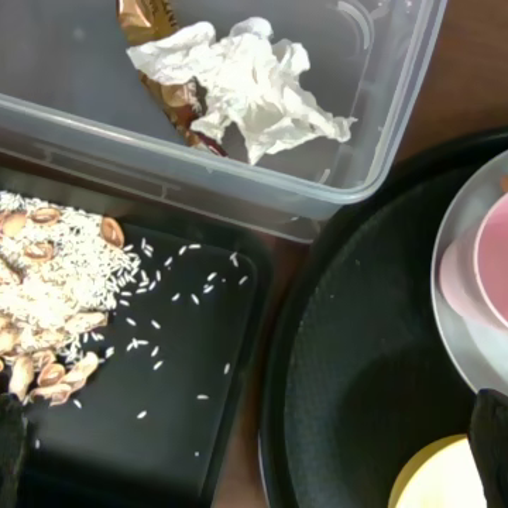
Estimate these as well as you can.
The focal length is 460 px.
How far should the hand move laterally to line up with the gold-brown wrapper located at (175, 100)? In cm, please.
Probably 5 cm left.

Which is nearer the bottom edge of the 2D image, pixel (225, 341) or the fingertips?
The fingertips are nearer the bottom of the 2D image than pixel (225, 341).

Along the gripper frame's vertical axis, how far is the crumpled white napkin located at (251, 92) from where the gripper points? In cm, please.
Shift 4 cm up.

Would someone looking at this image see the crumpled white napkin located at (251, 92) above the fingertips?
Yes.

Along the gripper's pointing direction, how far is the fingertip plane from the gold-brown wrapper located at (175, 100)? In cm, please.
Estimated 23 cm.

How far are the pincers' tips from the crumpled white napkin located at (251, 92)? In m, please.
0.22 m in a straight line.

